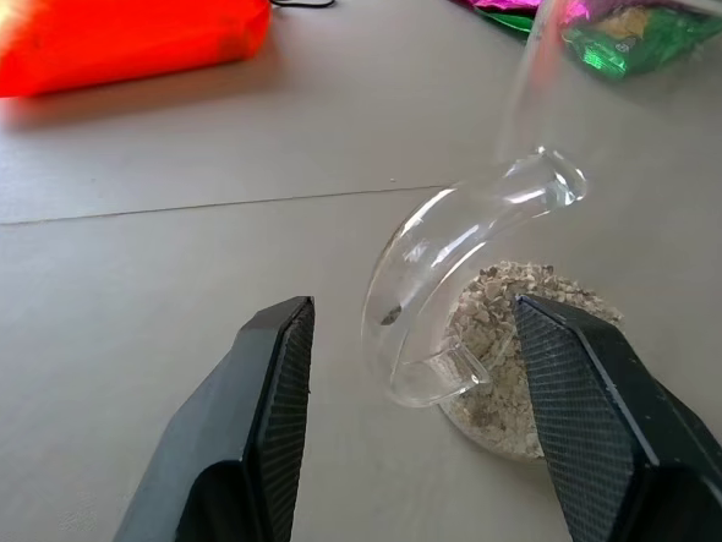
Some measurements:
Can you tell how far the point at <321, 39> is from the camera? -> About 36.9 centimetres.
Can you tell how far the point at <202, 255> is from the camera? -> About 20.0 centimetres.
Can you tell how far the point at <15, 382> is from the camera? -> About 15.3 centimetres.
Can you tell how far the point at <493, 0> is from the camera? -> About 42.0 centimetres.
